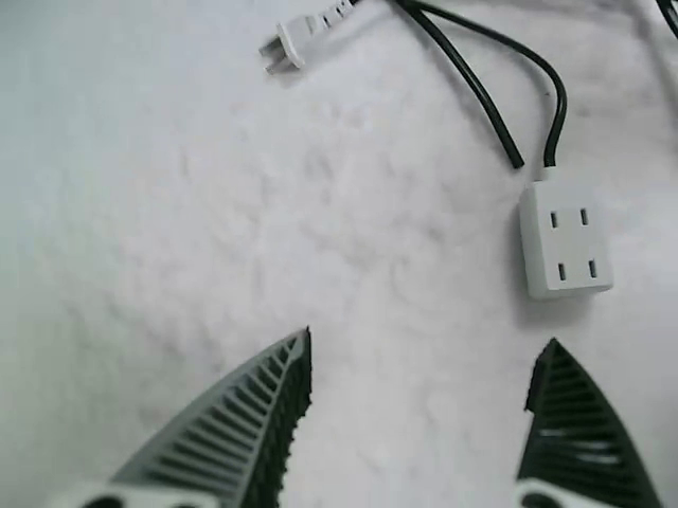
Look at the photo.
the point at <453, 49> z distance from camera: 7.8 in
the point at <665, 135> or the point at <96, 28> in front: the point at <665, 135>
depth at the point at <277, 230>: 8.2 in
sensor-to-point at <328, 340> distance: 8.0 in
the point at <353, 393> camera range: 7.9 in
